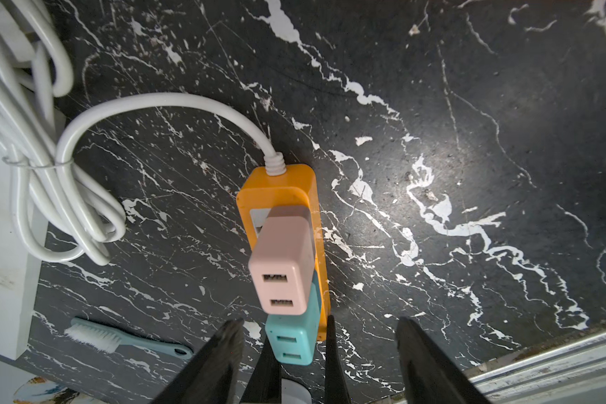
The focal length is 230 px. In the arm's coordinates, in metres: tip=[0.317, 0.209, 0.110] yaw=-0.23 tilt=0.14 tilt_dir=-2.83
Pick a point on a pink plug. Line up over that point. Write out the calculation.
Pink plug: pixel (281, 262)
Going straight down, the gripper lands at: (337, 201)
Offset right in the picture ≈ -0.021 m
Offset up in the picture ≈ 0.012 m, after correcting for the viewing angle (in raw pixels, the point is below the landing spot)
Picture right, in the arm's axes = (cos(yaw), sin(yaw)) = (cos(-0.23), sin(-0.23)) = (0.974, -0.228)
Picture up, in the arm's axes = (-sin(yaw), cos(yaw)) = (0.228, 0.974)
Move = offset right × picture right + offset up × picture up = -0.021 × (0.974, -0.228) + 0.012 × (0.228, 0.974) = (-0.018, 0.016) m
Target = tip + move = (0.317, 0.209) + (-0.018, 0.016) = (0.299, 0.225) m
Length of the move = √((-0.018)² + 0.016²) = 0.024 m
Lined up already (within 0.02 m)? 0.024 ≥ 0.02, so no
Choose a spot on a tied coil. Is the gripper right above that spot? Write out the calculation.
Tied coil: pixel (70, 197)
Going straight down, the gripper lands at: (337, 201)
Offset right in the picture ≈ -0.176 m
Offset up in the picture ≈ 0.013 m
Picture right, in the arm's axes = (cos(yaw), sin(yaw)) = (cos(-0.23), sin(-0.23)) = (0.974, -0.228)
Picture up, in the arm's axes = (-sin(yaw), cos(yaw)) = (0.228, 0.974)
Move = offset right × picture right + offset up × picture up = -0.176 × (0.974, -0.228) + 0.013 × (0.228, 0.974) = (-0.168, 0.053) m
Target = tip + move = (0.317, 0.209) + (-0.168, 0.053) = (0.149, 0.262) m
Length of the move = √((-0.168)² + 0.053²) = 0.176 m
Lined up (within 0.02 m)? 0.176 ≥ 0.02, so no
